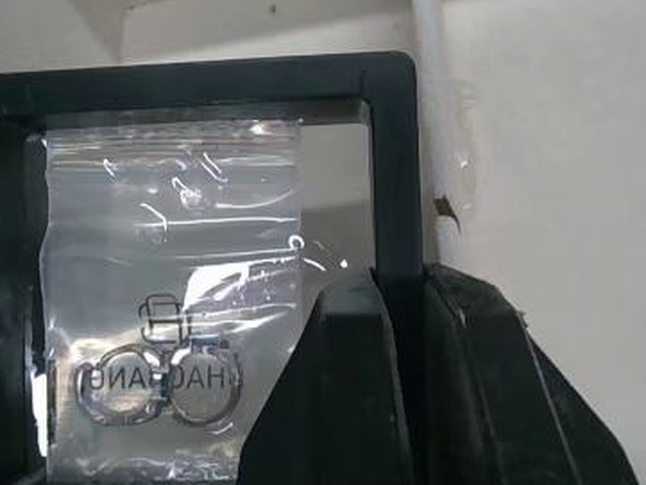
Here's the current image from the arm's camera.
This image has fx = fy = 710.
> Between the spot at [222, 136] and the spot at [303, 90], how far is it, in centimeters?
Roughly 1.5 centimeters
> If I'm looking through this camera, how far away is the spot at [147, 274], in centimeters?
Roughly 10.6 centimeters
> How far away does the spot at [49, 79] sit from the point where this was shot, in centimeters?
Roughly 10.6 centimeters
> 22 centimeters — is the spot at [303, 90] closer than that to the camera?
Yes
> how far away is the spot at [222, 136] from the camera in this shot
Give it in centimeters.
Roughly 10.6 centimeters
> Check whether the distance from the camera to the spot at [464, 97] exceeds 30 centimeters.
No
